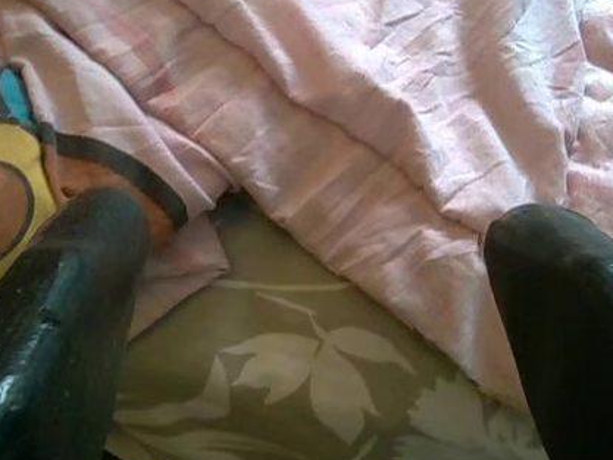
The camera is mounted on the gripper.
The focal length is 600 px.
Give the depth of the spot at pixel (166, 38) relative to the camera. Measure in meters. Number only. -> 0.289
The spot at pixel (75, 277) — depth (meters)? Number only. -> 0.070
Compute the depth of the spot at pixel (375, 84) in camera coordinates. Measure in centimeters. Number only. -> 29.0
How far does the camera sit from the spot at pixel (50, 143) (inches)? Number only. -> 9.9
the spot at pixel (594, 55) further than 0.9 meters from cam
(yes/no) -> no
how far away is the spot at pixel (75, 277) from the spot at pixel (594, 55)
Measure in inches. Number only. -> 14.8
